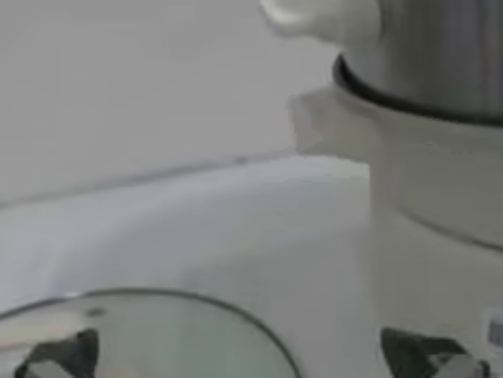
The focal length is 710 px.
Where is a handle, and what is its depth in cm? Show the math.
Pixel: (329, 11)
Edge pixels: (263, 13), (379, 13)
Size in the image = 379 - 263 = 116 px
True size ≈ 5.4 cm
Distance = focal length * true size / size in the image = 710 * 5.4 / 116 = 33.1 cm
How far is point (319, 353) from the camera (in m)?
0.400
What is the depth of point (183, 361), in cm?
40.8
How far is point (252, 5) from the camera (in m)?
0.647
